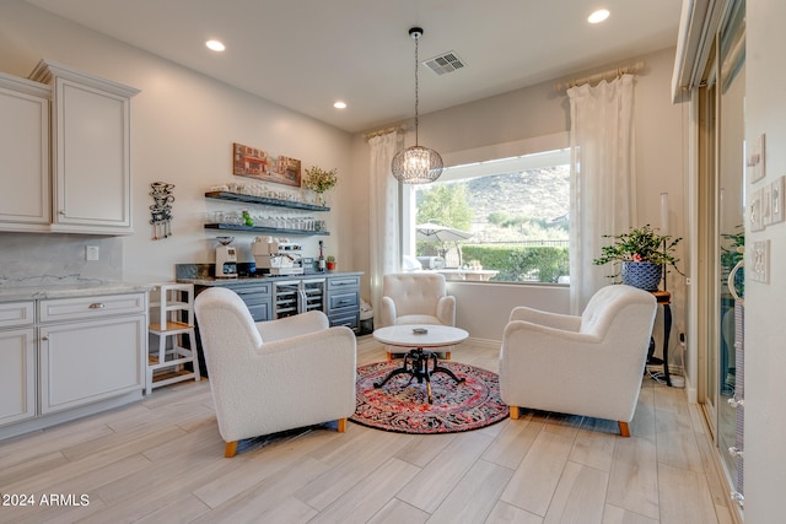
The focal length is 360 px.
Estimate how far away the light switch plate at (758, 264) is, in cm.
99.9
